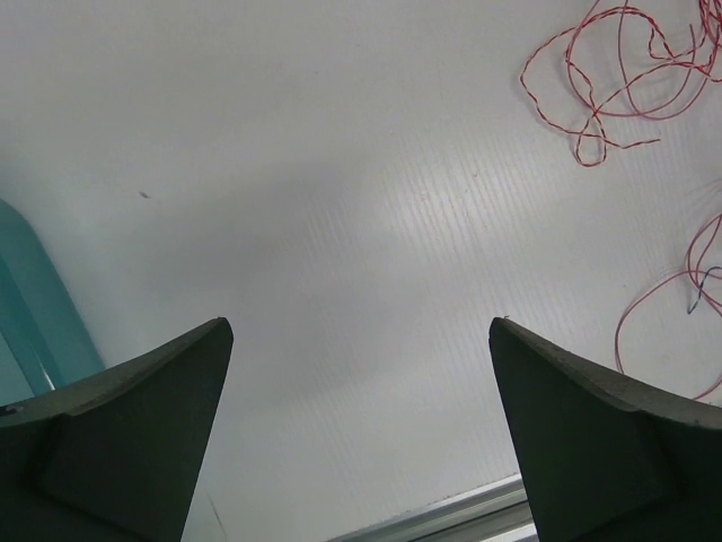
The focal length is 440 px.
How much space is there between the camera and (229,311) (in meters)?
0.295

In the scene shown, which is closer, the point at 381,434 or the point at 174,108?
the point at 174,108

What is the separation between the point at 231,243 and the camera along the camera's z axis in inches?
11.36

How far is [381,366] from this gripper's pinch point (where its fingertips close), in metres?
0.159

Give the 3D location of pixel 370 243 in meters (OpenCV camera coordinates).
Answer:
(0.005, -0.023, 0.290)

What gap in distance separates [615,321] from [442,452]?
0.490 ft

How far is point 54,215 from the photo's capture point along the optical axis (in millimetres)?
285

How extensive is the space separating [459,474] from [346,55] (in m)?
0.292

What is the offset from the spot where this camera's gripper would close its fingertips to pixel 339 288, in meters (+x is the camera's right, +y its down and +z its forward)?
(-0.015, -0.010, 0.144)

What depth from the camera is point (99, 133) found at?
0.278 meters

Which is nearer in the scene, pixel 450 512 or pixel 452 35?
pixel 452 35

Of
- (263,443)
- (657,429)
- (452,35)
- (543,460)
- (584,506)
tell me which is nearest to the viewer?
(657,429)

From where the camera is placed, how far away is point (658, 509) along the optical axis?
0.217 ft

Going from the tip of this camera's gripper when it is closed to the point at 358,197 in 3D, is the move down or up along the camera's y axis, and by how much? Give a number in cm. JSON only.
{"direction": "up", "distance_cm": 6.9}

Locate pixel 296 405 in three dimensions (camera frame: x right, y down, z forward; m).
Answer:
(-0.046, 0.088, 0.305)

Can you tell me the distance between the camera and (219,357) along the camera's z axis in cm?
13.9

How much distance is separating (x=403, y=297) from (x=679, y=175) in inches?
7.76

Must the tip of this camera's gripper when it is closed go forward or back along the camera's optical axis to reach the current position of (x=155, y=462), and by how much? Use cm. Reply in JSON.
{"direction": "back", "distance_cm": 5.3}

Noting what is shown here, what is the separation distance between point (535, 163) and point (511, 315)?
101 millimetres

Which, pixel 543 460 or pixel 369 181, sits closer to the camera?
pixel 543 460

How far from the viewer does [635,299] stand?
0.976ft

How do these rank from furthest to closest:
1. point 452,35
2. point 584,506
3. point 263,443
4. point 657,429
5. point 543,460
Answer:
point 263,443 > point 452,35 > point 543,460 > point 584,506 > point 657,429

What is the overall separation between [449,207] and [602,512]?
225mm

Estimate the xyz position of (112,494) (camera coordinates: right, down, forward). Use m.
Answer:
(-0.046, 0.040, 0.081)

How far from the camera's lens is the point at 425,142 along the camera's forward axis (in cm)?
28.1

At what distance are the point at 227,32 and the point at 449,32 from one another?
0.137m

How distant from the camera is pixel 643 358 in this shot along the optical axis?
30.4 cm
